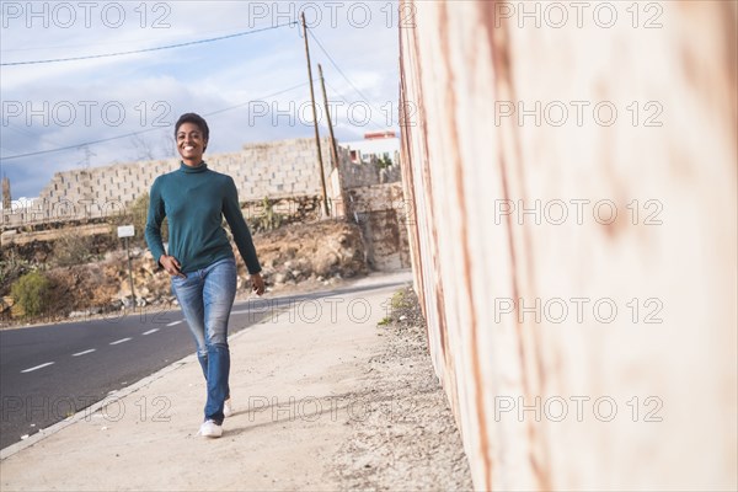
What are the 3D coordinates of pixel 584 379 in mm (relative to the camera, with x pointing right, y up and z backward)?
(376, -232, -1480)

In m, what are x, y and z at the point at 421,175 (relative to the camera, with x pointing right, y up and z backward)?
(0.22, 0.29, -3.54)

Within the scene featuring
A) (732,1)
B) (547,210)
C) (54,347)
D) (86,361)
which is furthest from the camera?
(54,347)

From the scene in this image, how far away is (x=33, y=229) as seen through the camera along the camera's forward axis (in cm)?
3438

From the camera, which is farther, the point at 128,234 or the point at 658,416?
the point at 128,234

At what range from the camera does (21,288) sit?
82.2 feet

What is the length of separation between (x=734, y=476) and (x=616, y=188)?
50 cm

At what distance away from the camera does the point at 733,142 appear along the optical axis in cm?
132

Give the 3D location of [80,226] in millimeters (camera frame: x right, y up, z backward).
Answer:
(-11321, 748, -33375)

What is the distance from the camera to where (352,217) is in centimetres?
3086

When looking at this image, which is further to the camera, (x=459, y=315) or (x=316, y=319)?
(x=316, y=319)

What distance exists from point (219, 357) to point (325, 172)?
3025 cm

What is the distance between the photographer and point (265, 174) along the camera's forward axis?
34344 millimetres

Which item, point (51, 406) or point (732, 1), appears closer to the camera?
point (732, 1)

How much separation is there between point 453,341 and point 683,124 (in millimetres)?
1335

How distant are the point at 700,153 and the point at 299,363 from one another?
5.36 meters

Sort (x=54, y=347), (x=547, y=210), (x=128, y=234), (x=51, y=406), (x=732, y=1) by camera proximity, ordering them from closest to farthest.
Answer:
1. (x=732, y=1)
2. (x=547, y=210)
3. (x=51, y=406)
4. (x=54, y=347)
5. (x=128, y=234)

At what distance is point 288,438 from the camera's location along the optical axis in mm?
3758

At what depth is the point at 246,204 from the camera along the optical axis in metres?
33.1

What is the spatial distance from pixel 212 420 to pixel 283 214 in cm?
2891

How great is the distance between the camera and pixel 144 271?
1043 inches

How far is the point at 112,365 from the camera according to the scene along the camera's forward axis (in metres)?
9.00

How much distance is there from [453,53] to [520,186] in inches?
15.3
